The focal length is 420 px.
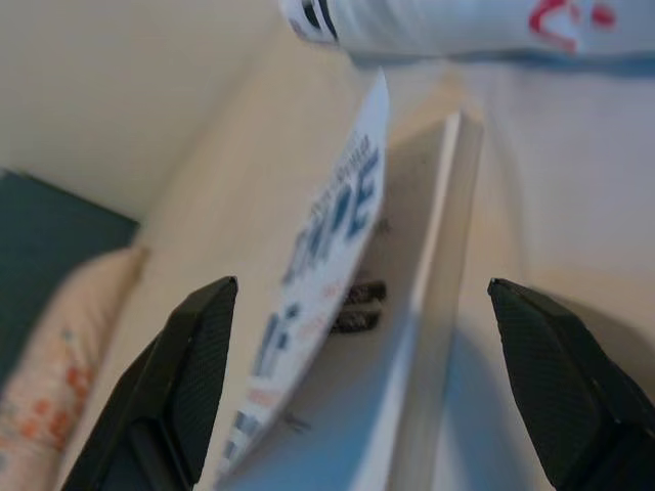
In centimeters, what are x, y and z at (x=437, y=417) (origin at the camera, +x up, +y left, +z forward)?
(-5.1, -3.2, 11.8)

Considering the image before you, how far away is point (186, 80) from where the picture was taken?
0.882 metres

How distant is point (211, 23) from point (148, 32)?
0.134 m

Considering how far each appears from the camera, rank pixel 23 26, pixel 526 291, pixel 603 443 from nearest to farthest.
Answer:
pixel 603 443 < pixel 526 291 < pixel 23 26

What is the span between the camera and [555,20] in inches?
4.99

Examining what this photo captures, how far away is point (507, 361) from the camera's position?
10.7 centimetres

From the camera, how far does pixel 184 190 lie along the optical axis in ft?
2.908

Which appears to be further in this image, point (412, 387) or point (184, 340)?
point (412, 387)

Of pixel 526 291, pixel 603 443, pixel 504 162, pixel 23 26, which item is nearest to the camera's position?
pixel 603 443

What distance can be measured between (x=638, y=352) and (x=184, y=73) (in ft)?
3.090

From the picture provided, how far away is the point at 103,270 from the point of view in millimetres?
1034

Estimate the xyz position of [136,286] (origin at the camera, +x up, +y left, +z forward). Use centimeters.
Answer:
(-11.4, 45.2, 98.4)

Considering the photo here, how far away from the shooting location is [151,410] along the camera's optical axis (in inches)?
2.57

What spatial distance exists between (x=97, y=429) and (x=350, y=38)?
255 mm

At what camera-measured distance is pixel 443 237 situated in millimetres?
139

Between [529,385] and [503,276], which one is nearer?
[529,385]

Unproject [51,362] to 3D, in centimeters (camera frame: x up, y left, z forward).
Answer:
(-26.8, 59.6, 89.5)

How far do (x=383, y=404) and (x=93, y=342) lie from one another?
95.9 centimetres

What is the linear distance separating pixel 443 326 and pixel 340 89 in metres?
0.233

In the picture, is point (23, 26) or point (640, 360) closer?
point (640, 360)

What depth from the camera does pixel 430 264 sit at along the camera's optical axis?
0.441 feet

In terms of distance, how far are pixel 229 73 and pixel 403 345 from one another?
2.819 feet

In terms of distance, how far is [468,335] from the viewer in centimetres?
12.6
